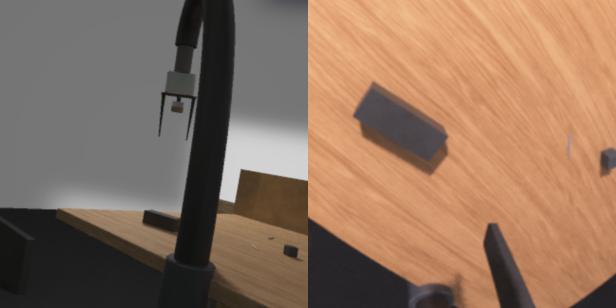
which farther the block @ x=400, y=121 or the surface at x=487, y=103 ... The surface at x=487, y=103
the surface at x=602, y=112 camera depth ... 0.423 m
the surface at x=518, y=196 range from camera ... 0.453 m
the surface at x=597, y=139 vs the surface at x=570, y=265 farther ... The surface at x=570, y=265
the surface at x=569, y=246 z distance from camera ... 0.548 m
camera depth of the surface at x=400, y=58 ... 0.320 m
